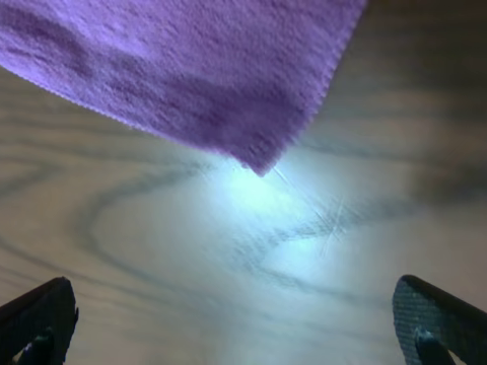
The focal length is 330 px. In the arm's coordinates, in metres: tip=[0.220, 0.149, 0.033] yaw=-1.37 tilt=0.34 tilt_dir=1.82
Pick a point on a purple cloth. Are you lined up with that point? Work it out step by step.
Purple cloth: pixel (206, 70)
Where the gripper would land: (267, 220)
Offset right in the image: about -0.024 m
Offset up in the image: about 0.058 m
Image right, in the arm's axes = (cos(yaw), sin(yaw)) = (cos(-1.37), sin(-1.37)) = (0.199, -0.980)
Image up, in the arm's axes = (-sin(yaw), cos(yaw)) = (0.980, 0.199)
Move = offset right * image right + offset up * image up = -0.024 * (0.199, -0.980) + 0.058 * (0.980, 0.199) = (0.052, 0.035) m
Target = tip + move = (0.220, 0.149) + (0.052, 0.035) = (0.272, 0.184) m
Length of the move = sqrt(0.052^2 + 0.035^2) = 0.063 m
Lined up (within 0.02 m)? 0.063 >= 0.02, so no
